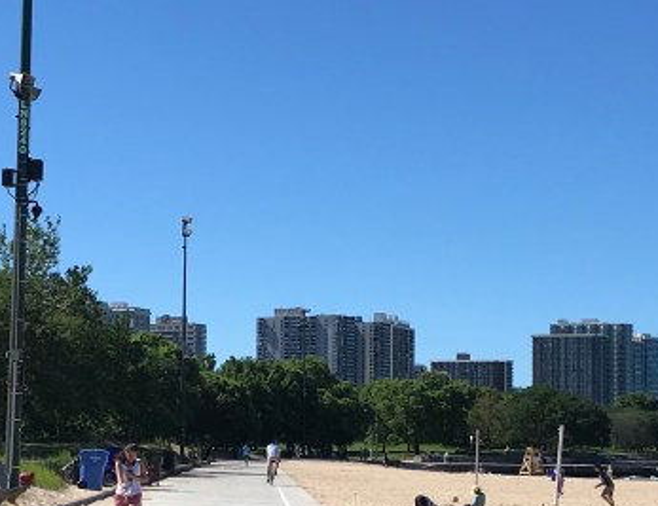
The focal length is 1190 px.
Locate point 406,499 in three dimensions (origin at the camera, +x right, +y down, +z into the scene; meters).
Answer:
(2.56, 8.12, 38.69)

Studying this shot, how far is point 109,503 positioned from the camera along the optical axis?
100 feet

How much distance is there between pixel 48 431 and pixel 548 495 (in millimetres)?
35826

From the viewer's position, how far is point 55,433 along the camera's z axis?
73.5 meters

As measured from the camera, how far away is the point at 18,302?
23784mm

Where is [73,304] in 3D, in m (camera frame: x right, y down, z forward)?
(-11.90, 2.41, 55.62)

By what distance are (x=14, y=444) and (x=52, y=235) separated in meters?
35.7

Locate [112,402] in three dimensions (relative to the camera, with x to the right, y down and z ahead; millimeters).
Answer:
(-11296, 7837, 62019)

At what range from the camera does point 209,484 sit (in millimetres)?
43211

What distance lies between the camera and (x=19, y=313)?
2373cm

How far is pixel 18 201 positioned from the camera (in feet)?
77.0

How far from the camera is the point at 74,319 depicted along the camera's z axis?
173 feet

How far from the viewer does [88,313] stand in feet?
187

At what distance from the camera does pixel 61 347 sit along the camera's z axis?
50.2 meters
